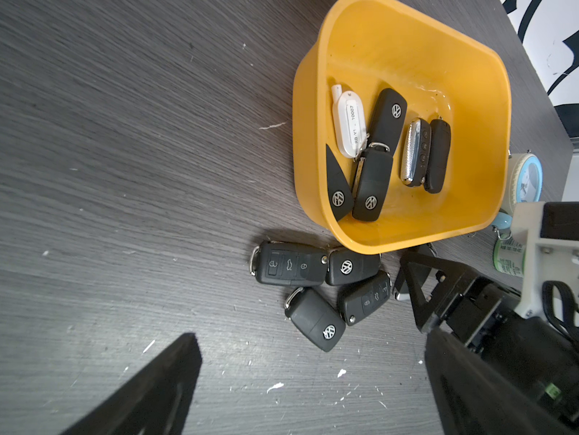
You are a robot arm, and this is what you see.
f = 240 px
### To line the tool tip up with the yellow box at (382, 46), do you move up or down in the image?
up

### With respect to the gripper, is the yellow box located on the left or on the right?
right

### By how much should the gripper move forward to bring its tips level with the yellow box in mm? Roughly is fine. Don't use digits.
one hundred eighty-two millimetres

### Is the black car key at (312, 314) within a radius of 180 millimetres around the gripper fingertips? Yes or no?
yes

